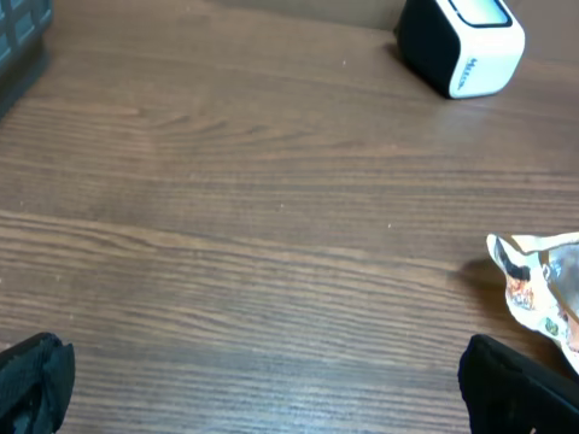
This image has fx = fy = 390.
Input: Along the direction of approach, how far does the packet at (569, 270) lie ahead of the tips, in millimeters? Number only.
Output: 117
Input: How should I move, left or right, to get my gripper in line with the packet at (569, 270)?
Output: right
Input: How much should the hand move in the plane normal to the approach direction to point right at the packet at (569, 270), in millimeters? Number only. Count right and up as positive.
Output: [183, -53]
